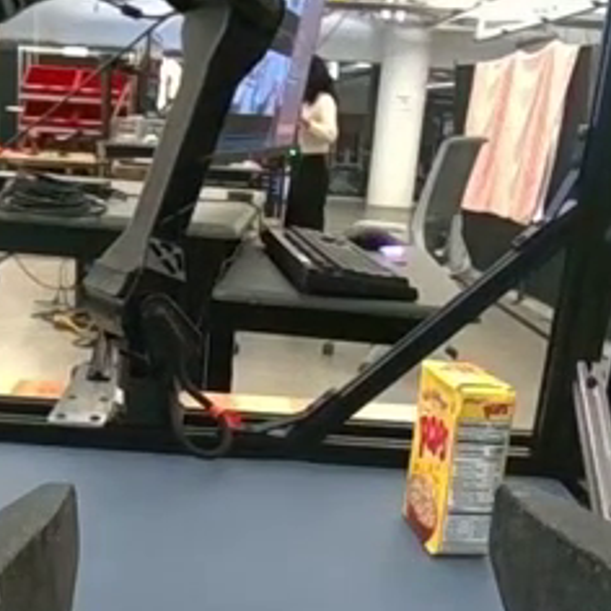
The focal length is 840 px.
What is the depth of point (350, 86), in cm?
470.2
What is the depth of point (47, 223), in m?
1.106
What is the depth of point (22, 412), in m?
0.760
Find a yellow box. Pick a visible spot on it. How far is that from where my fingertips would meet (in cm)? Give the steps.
Where the fingertips would meet: pixel (289, 519), depth ≈ 11.0 cm
Yellow box: pixel (467, 402), depth ≈ 54.7 cm
Forward = object depth - fingertip depth = 54.7 - 11.0 = 43.7 cm
Right of the fingertips ≈ 15.7 cm
Down from the fingertips ≈ 0.0 cm
Straight-line distance = √(forward² + right² + down²) = √(43.7² + 15.7² + 0.0²) = 46.4 cm
